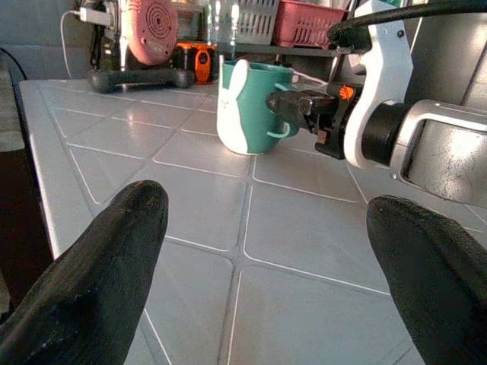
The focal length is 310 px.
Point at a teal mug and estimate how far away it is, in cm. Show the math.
Location: (249, 128)
Edges: (256, 153), (260, 64)
Size in pixels = sqrt((260 - 256)**2 + (153 - 64)**2) = 89 px
Physical size ~ 10.1 cm
Depth = focal length * physical size / size in pixels = 310 * 10.1 / 89 = 35.2 cm
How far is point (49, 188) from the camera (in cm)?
25.4
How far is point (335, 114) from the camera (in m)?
0.24
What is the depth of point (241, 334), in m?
0.15
